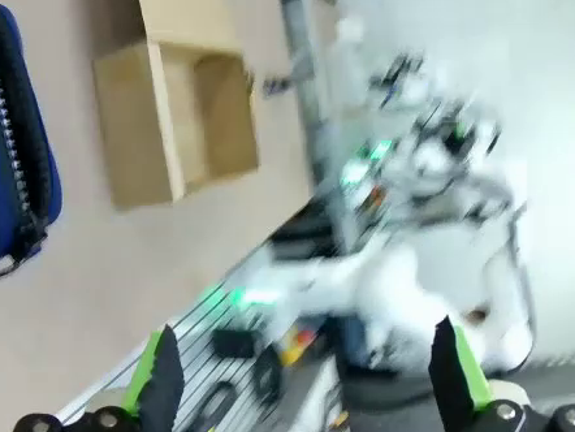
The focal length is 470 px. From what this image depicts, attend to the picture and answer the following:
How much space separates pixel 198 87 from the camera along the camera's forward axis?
0.731 m

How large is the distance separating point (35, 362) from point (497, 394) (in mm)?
437

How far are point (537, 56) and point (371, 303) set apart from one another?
113.53 inches

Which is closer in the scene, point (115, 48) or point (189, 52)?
point (115, 48)

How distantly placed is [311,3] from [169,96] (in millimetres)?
1526

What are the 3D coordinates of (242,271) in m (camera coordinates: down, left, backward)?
(0.131, 0.106, -1.109)

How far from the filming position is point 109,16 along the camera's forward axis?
1.781 ft

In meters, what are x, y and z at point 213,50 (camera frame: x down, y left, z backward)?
(-0.236, 0.104, -0.639)

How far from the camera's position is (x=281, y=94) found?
106.9 centimetres

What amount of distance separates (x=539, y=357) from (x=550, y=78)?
7.738 feet

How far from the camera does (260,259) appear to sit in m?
1.153

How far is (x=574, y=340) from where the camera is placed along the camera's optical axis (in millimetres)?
3485

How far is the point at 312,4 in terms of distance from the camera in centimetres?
197.0

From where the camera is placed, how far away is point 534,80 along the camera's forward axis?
9.987 ft

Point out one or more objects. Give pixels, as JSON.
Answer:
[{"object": "box", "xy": [174, 100]}]

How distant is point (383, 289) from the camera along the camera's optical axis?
101.1cm

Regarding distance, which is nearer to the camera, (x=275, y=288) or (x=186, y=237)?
(x=186, y=237)
